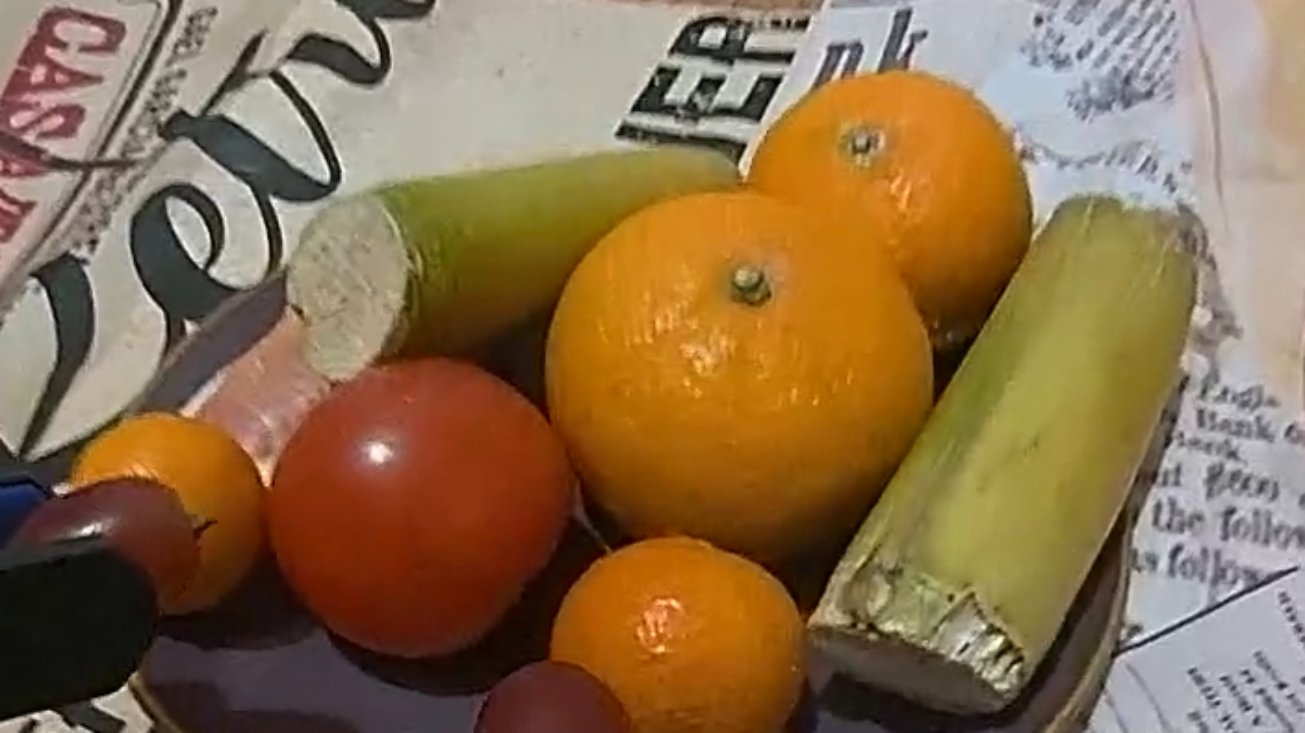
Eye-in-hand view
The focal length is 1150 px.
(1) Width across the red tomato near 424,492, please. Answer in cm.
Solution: It's about 4.4 cm across.
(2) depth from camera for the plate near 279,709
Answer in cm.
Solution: Close to 17.9 cm.
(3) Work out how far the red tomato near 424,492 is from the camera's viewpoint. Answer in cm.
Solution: Looks like 17.0 cm.
